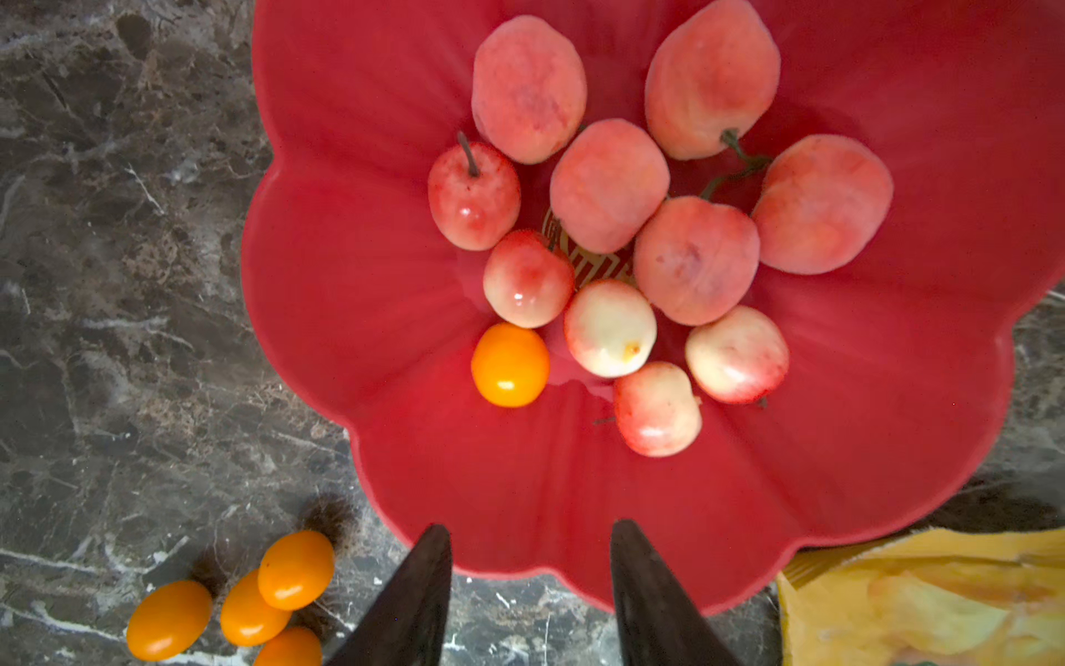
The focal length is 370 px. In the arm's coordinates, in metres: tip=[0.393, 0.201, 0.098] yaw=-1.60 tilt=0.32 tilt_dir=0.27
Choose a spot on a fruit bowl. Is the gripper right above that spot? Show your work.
Fruit bowl: at (345, 242)
Where the gripper would land: (549, 426)
Error right in the picture ≈ -0.075 m
Error up in the picture ≈ 0.074 m
Picture right, in the arm's axes = (cos(yaw), sin(yaw)) = (cos(-1.60), sin(-1.60)) = (-0.029, -1.000)
Picture up, in the arm's axes = (-sin(yaw), cos(yaw)) = (1.000, -0.029)
Move = error right × picture right + error up × picture up = -0.075 × (-0.029, -1.000) + 0.074 × (1.000, -0.029) = (0.076, 0.073) m
New position = tip + move = (0.393, 0.201) + (0.076, 0.073) = (0.469, 0.274) m
Length of the move = √(0.076² + 0.073²) = 0.105 m
Lined up (within 0.02 m)? 0.105 ≥ 0.02, so no
